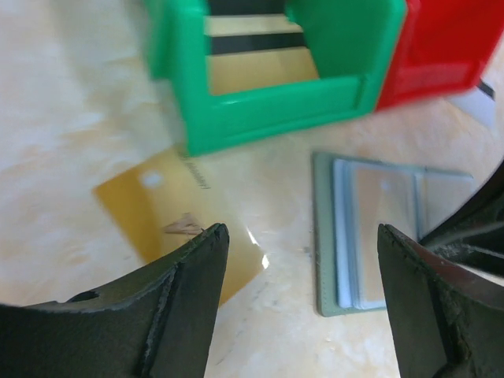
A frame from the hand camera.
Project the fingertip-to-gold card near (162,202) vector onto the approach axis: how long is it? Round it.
Approximately 3 centimeters.

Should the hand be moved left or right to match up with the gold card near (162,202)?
Left.

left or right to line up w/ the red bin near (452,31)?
Right.

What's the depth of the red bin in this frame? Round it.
Approximately 27 centimeters.

